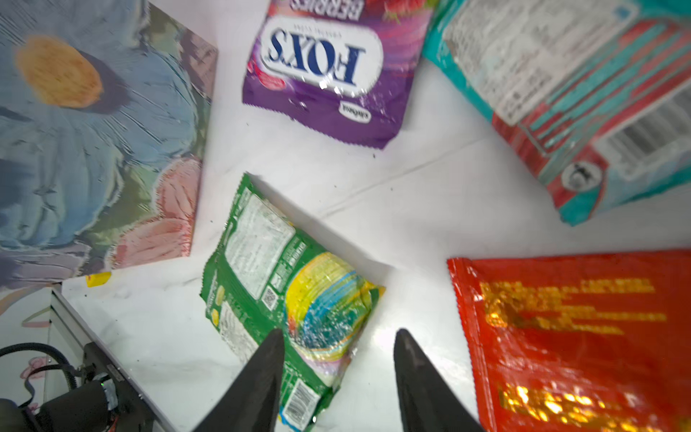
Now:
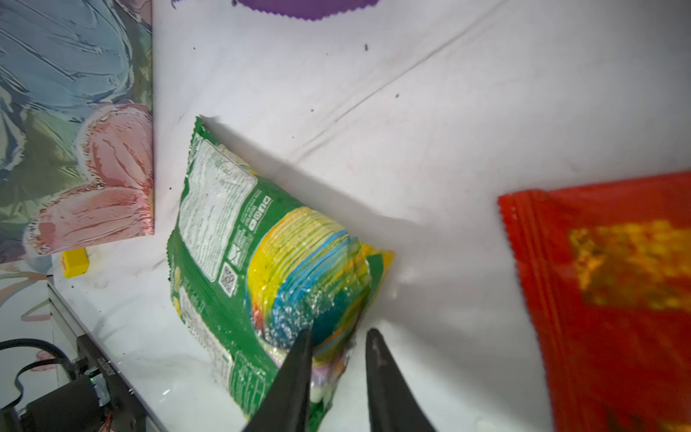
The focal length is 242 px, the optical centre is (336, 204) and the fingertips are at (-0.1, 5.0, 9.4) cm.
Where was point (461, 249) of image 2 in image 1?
[425, 287]
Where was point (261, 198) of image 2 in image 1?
[298, 243]
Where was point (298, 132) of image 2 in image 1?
[324, 198]
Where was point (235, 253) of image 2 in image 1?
[276, 280]
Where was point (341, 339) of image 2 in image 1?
[349, 342]
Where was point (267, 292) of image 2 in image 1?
[300, 308]
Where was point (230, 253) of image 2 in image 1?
[272, 279]
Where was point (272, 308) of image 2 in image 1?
[303, 320]
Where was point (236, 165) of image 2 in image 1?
[279, 217]
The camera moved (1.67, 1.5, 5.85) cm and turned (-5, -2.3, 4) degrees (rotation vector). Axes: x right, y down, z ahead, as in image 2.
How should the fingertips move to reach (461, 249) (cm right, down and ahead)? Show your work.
Match in image 1: (425, 287)
Lens distortion: small
Without the rotation = (425, 287) rotated by (5, 2.3, -4) degrees = (439, 259)
Shift in x = 439 − 461 = -22 px
Pixels from centre = 439 − 336 = 103 px
Depth = (focal length × move right − pixels from centre × move ahead) ÷ shift = (242 × 1.67 − 103 × 5.85) ÷ (-22) = (404.14 − 602.55) ÷ (-22) = -198.41 ÷ (-22) = 9.0 cm
Right of the camera = (x − centre x) × depth ÷ focal length = (461 − 336) × 9.0 ÷ 242 = 4.6 cm
Down from the camera = (y − centre y) × depth ÷ focal length = (249 − 204) × 9.0 ÷ 242 = 1.7 cm
Offset = (right, down, depth) − fingertips = (4.6, 1.7, 9.0) − (-0.1, 5.0, 9.4) = (4.7, -3.3, -0.4) cm
Between the fingers? no
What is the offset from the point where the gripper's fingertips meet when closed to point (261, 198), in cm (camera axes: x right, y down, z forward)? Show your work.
Match in image 1: (298, 243)
Lens distortion: small
Without the rotation = (298, 243) rotated by (5, 2.3, -4) degrees = (310, 224)
Shift in x = 310 − 261 = 49 px
Pixels from centre = 310 − 336 = -26 px
Depth = (focal length × move right − pixels from centre × move ahead) ÷ shift = (242 × 1.67 − (-26) × 5.85) ÷ 49 = (404.14 − (-152.1)) ÷ 49 = 556.24 ÷ 49 = 11.4 cm
Right of the camera = (x − centre x) × depth ÷ focal length = (261 − 336) × 11.4 ÷ 242 = -3.5 cm
Down from the camera = (y − centre y) × depth ÷ focal length = (198 − 204) × 11.4 ÷ 242 = -0.3 cm
Offset = (right, down, depth) − fingertips = (-3.5, -0.3, 11.4) − (-0.1, 5.0, 9.4) = (-3.4, -5.3, 2.0) cm
Between the fingers? no
